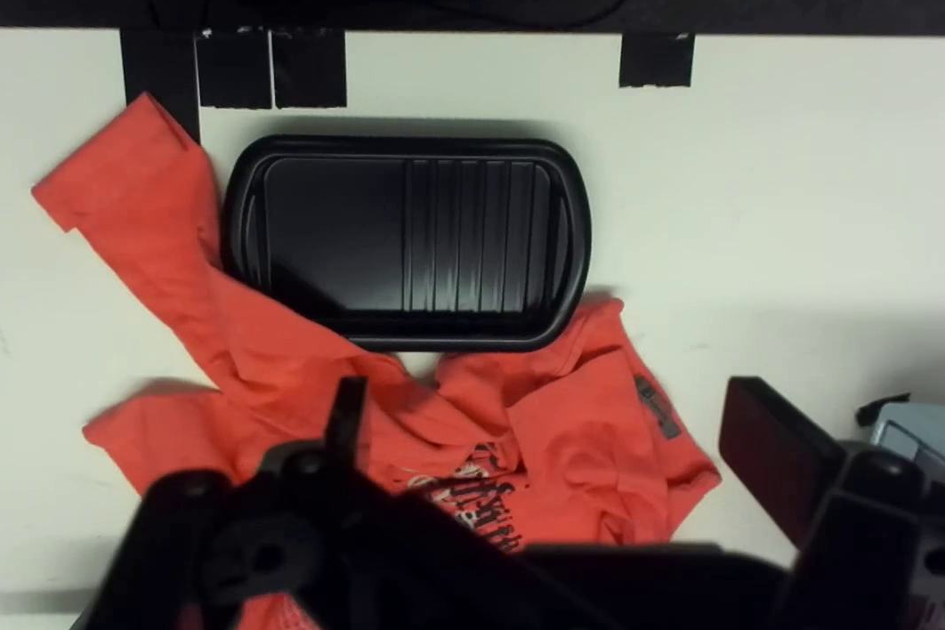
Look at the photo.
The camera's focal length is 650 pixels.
- Length of the black tray at <341, 233> (longest side)? A rough figure will do. Spell it out.
- two hundred fifty-six millimetres
- Next, the distance between the sweatshirt at <581, 423> and the black tray at <341, 233>. A rough figure will do. Spell it out.
- two hundred thirty-five millimetres
- How wide must the gripper open to fit around the black tray at <341, 233>? A rough figure will do. Spell it out.
- one hundred fifty-one millimetres
- distance camera the sweatshirt at <581, 423>
A rough figure will do. Spell it out.
- five hundred nine millimetres
